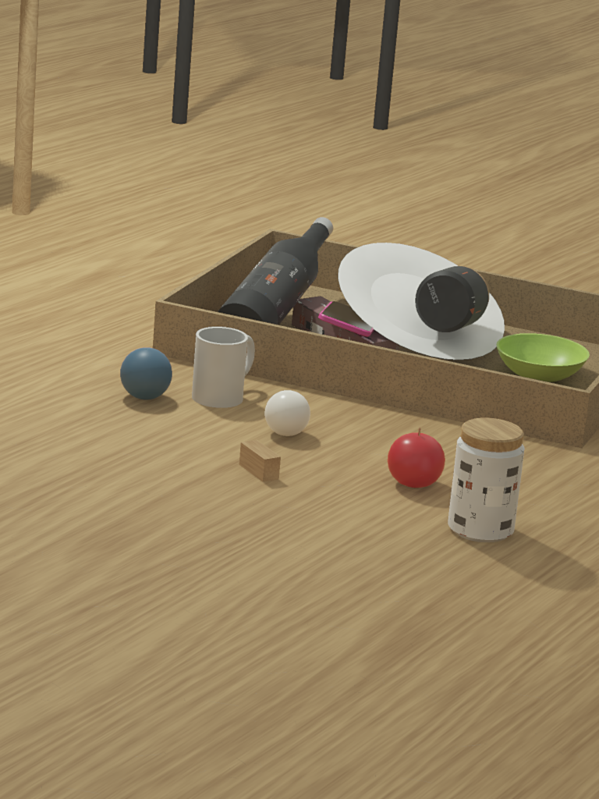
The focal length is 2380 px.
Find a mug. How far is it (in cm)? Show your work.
Pixel: (221, 366)
Edges: (220, 407), (226, 327)
Size in pixels = √((226 - 220)² + (407 - 327)²) = 80 px
Physical size ≈ 10.8 cm
Distance from the camera = focal length · physical size / size in pixels = 2380 · 10.8 / 80 = 321.3 cm
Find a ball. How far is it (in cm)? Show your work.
Pixel: (146, 373)
Edges: (146, 347), (146, 399)
Size in pixels = 399 - 347 = 52 px
Physical size ≈ 6.5 cm
Distance from the camera = focal length · physical size / size in pixels = 2380 · 6.5 / 52 = 297.5 cm
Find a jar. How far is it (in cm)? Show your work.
Pixel: (451, 299)
Edges: (442, 269), (462, 328)
Size in pixels = √((462 - 442)² + (328 - 269)²) = 62 px
Physical size ≈ 8.3 cm
Distance from the camera = focal length · physical size / size in pixels = 2380 · 8.3 / 62 = 318.6 cm
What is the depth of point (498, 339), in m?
3.29
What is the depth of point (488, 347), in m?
3.26
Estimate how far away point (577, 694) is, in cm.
237.7
